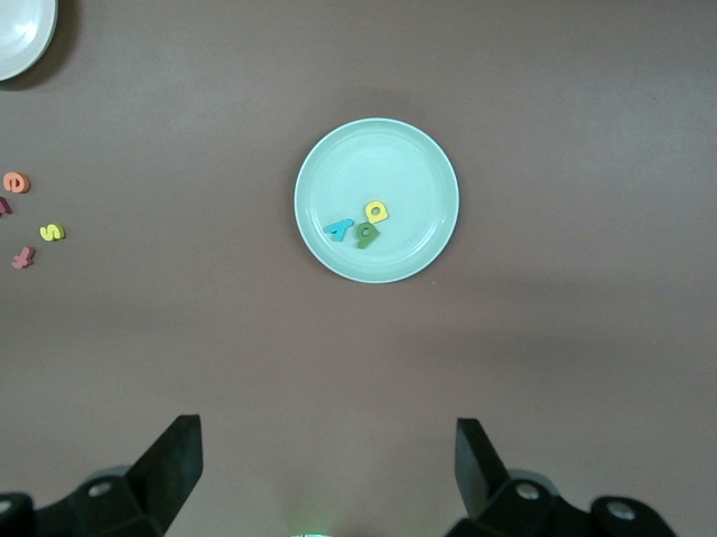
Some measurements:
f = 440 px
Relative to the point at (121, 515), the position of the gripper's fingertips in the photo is higher.
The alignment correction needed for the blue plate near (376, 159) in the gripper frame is 3.4 cm to the right and 15.2 cm up.
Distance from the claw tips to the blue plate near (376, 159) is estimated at 41.6 cm.
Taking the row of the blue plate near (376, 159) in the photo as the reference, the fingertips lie below it.
